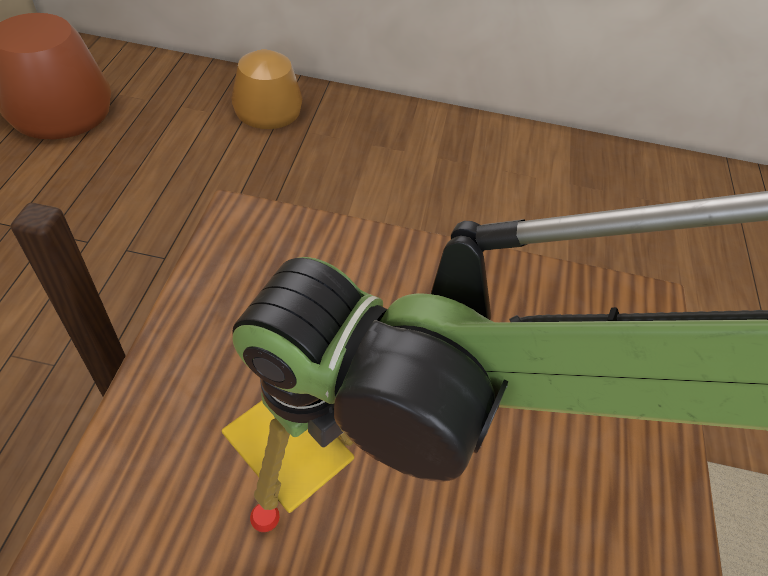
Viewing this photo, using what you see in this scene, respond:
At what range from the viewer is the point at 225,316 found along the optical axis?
3.174ft

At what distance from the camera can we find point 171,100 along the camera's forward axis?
8.295 feet

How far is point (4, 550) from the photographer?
1452mm

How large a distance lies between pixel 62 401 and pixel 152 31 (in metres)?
1.727

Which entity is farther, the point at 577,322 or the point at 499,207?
the point at 499,207

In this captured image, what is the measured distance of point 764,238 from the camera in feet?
7.632

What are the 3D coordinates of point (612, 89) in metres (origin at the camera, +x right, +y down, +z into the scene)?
(0.901, -0.782, 2.482)

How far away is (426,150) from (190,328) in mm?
1701

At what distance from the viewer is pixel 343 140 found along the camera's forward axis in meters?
2.466

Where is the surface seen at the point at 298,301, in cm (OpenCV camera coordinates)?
(-5.8, 0.9, 42.8)

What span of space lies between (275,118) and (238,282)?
156.9 centimetres

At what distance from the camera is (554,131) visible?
2620mm

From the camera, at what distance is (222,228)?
1079 mm

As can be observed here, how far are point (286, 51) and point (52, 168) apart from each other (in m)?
1.037

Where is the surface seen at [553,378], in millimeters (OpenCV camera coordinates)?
(105, 56, 391)

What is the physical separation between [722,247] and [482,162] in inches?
36.41

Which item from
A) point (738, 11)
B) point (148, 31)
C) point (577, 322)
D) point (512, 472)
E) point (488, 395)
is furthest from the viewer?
point (148, 31)

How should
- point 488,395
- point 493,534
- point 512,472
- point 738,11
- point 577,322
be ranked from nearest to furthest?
1. point 577,322
2. point 488,395
3. point 493,534
4. point 512,472
5. point 738,11

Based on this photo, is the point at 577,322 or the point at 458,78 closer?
the point at 577,322

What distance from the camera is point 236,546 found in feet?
2.499

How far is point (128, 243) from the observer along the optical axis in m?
2.050

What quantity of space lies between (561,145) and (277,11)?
126.1 cm

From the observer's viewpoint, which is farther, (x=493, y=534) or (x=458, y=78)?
(x=458, y=78)
